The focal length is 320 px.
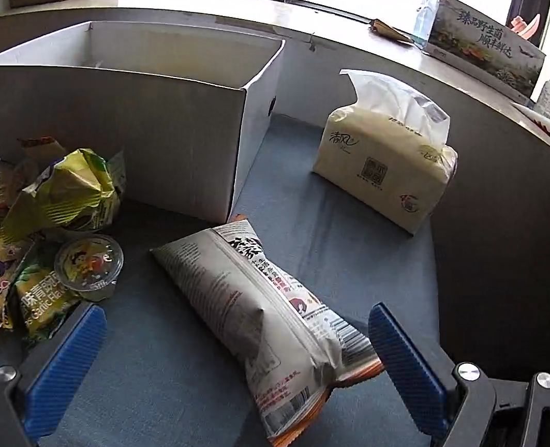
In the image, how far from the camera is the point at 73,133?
22.4cm

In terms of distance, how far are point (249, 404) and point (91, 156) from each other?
18.6 cm

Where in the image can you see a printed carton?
[488, 43]

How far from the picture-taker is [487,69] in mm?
545

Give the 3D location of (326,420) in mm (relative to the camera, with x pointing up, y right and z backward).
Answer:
(-120, 35, -167)

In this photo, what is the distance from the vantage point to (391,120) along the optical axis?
29.9cm

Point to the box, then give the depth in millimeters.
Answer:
(136, 125), 212 millimeters

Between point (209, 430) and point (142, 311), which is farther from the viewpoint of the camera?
point (142, 311)

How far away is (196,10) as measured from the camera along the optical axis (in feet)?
1.292

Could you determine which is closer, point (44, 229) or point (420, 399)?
point (420, 399)

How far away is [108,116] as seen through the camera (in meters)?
0.208

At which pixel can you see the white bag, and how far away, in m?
(266, 317), 0.149 m

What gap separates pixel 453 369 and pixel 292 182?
27.2 cm

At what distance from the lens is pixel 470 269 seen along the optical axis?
0.519 m

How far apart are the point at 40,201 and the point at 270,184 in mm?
217

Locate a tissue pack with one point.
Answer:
(387, 162)

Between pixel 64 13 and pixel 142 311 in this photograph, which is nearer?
pixel 142 311

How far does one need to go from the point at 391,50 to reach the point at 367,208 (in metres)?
0.298

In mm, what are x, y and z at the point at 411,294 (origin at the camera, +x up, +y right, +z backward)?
(-61, 119, -253)

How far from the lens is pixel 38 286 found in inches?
5.89

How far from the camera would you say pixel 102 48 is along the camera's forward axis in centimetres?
35.4
